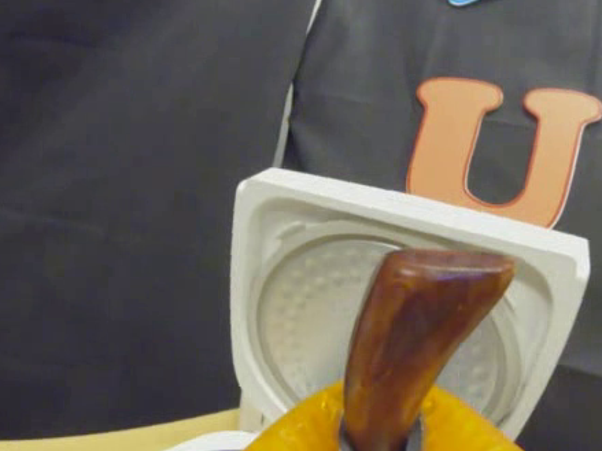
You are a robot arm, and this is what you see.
### Compare the depth of point (450,139) and the wooden spoon at (405,331); which is closer to the camera?
The wooden spoon at (405,331), by the look of it.

### What depth would a depth sensor at the camera report for point (338,391)? Round it.
Around 0.13 metres.

### the depth at point (311,96)? Round it.
Around 0.78 metres.

